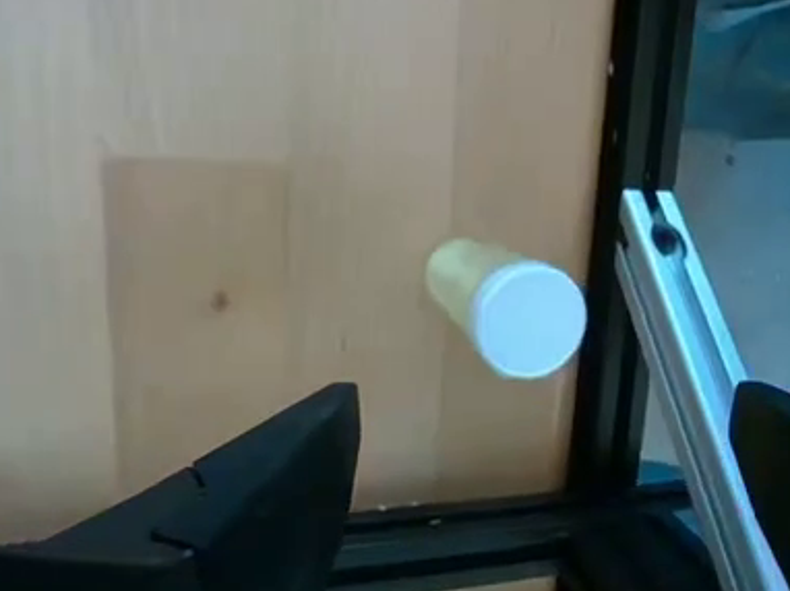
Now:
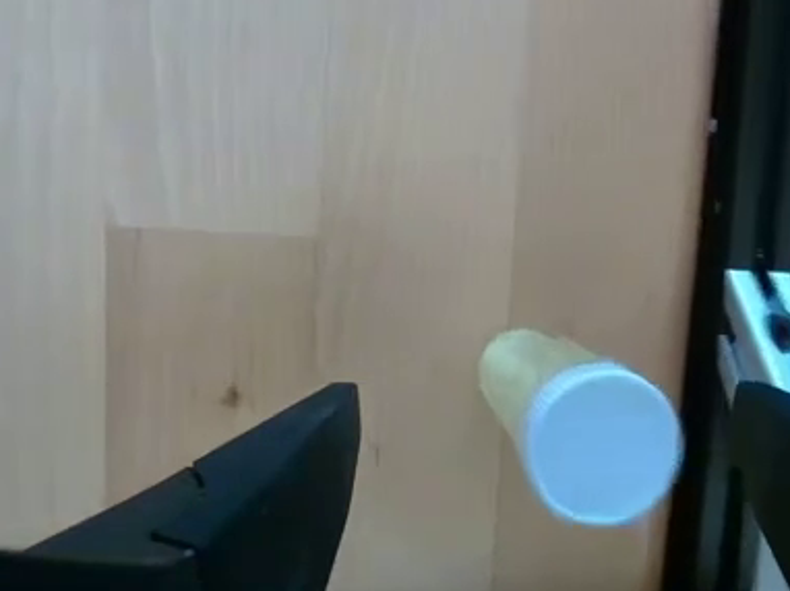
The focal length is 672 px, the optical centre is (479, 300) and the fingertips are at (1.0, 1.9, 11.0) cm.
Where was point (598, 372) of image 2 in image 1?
[525, 269]
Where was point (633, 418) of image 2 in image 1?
[553, 300]
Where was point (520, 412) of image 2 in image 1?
[464, 304]
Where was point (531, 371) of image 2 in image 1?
[471, 272]
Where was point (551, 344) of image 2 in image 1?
[484, 249]
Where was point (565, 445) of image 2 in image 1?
[504, 324]
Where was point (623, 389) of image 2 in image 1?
[545, 280]
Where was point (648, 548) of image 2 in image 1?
[561, 400]
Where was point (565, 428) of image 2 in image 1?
[503, 312]
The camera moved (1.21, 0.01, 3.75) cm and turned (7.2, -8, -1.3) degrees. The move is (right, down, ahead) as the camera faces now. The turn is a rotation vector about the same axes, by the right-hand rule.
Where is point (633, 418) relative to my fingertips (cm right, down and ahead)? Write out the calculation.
Match in image 1: (553, 300)
Lens distortion: small
Without the rotation = (553, 300) rotated by (-7.2, 8, 1.3) degrees = (650, 389)
Parallax in y = 389 − 418 = -29 px
Pixels from centre = 389 − 300 = 89 px
Depth = (focal length × move down − pixels from centre × move ahead) / parallax = (672 × 0.01 − 89 × 3.75) / (-29) = (6.72 − 333.75) / (-29) = -327.03 / (-29) = 11.3 cm
Right of the camera = (x − centre x) × depth / focal length = (633 − 479) × 11.3 / 672 = 2.6 cm
Down from the camera = (y − centre y) × depth / focal length = (418 − 300) × 11.3 / 672 = 2.0 cm
Offset = (right, down, depth) − fingertips = (2.6, 2.0, 11.3) − (1.0, 1.9, 11.0) = (1.6, 0.1, 0.3) cm
Would the fingertips close on that exact spot? yes
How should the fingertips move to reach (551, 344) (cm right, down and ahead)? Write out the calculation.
Match in image 1: (484, 249)
Lens distortion: small
Without the rotation = (484, 249) rotated by (-7.2, 8, 1.3) degrees = (579, 335)
Parallax in x = 579 − 551 = 28 px
Pixels from centre = 579 − 479 = 100 px
Depth = (focal length × move right − pixels from centre × move ahead) / parallax = (672 × 1.21 − 100 × 3.75) / 28 = (813.12 − 375) / 28 = 438.12 / 28 = 15.6 cm
Right of the camera = (x − centre x) × depth / focal length = (551 − 479) × 15.6 / 672 = 1.7 cm
Down from the camera = (y − centre y) × depth / focal length = (344 − 300) × 15.6 / 672 = 1.0 cm
Offset = (right, down, depth) − fingertips = (1.7, 1.0, 15.6) − (1.0, 1.9, 11.0) = (0.7, -0.9, 4.6) cm
Would the fingertips close on that exact spot? no
